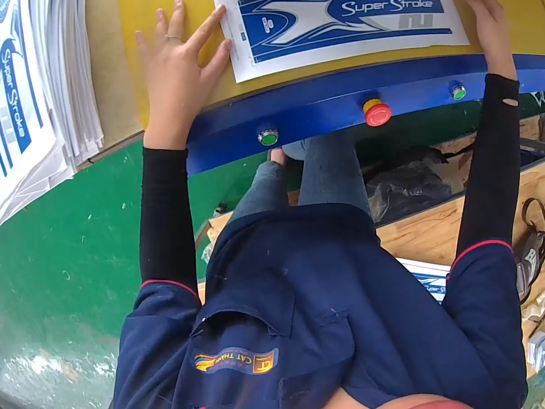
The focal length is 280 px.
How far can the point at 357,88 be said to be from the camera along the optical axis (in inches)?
13.21

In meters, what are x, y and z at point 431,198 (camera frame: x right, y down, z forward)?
(0.605, -0.024, 0.949)

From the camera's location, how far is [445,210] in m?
0.635

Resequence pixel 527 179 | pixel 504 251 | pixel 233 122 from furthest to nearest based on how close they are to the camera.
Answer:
pixel 527 179 → pixel 233 122 → pixel 504 251

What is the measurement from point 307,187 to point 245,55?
0.390 metres

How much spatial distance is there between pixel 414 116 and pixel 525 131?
69.3 centimetres

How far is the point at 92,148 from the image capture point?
30.9cm

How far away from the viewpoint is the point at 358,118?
0.384 meters

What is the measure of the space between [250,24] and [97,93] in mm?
237

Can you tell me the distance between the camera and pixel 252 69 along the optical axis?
0.986 ft

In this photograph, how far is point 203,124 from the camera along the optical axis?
1.215ft

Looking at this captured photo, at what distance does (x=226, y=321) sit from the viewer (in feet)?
0.854

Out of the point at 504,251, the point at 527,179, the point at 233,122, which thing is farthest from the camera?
the point at 527,179

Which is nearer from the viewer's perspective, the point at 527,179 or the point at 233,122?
the point at 233,122

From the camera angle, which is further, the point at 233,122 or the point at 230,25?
the point at 233,122

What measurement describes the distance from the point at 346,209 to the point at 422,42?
37.6cm

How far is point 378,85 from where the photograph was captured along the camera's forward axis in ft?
1.093

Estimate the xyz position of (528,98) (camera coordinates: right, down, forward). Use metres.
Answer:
(1.607, -0.706, 1.128)

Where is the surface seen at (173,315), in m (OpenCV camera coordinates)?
(-0.107, 0.115, 0.266)

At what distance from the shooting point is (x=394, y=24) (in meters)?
0.276

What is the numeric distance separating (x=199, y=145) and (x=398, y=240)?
0.531 metres

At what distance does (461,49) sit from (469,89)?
3.45 inches
